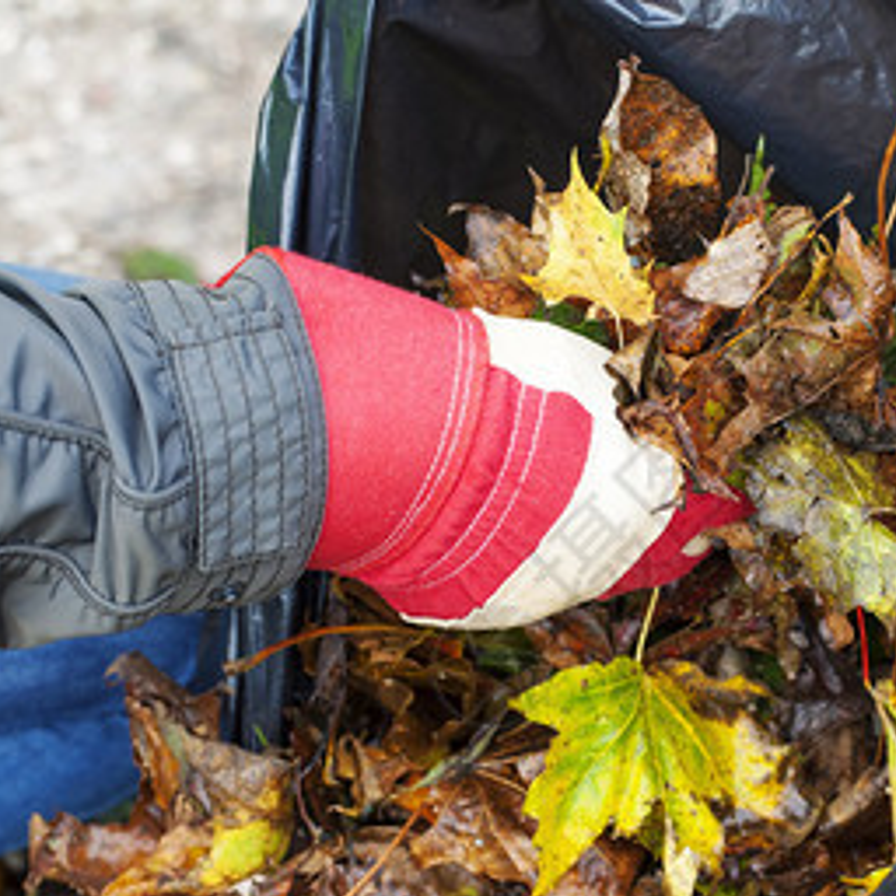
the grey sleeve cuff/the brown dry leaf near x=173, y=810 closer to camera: The grey sleeve cuff
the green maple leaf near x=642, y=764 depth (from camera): 75 cm
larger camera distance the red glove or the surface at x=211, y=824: The surface at x=211, y=824
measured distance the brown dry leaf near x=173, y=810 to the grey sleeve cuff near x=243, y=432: 25 cm
